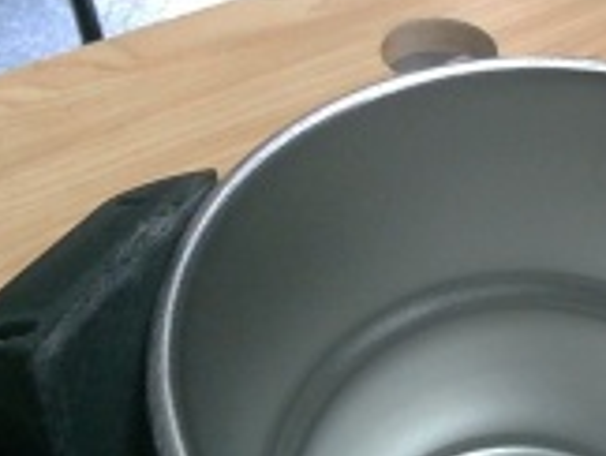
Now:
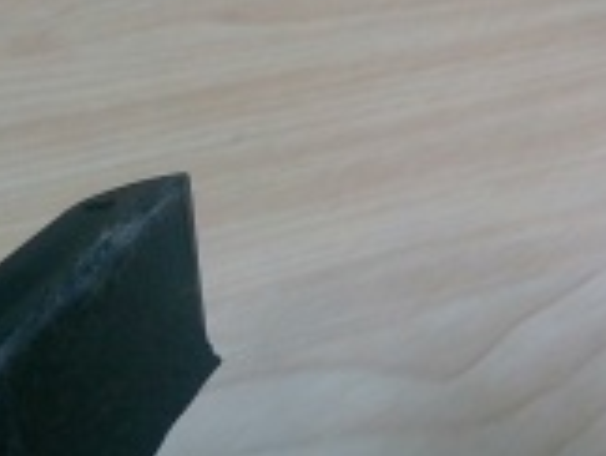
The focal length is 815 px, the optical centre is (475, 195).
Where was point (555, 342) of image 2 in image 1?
out of view
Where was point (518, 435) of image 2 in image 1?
out of view
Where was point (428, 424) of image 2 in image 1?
out of view
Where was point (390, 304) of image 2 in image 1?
out of view
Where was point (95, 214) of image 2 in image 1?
on the gripper
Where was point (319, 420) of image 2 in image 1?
out of view
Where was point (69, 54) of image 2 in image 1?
out of view
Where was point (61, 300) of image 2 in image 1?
on the gripper
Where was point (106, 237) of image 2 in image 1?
on the gripper
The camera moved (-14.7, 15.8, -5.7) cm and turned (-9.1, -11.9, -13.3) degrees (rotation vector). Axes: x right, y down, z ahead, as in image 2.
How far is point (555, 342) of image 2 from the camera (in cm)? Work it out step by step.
Match in image 1: out of view, so can't triangulate
Depth ~ 15.9 cm
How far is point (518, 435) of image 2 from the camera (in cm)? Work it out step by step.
Match in image 1: out of view, so can't triangulate
Depth ~ 14.7 cm
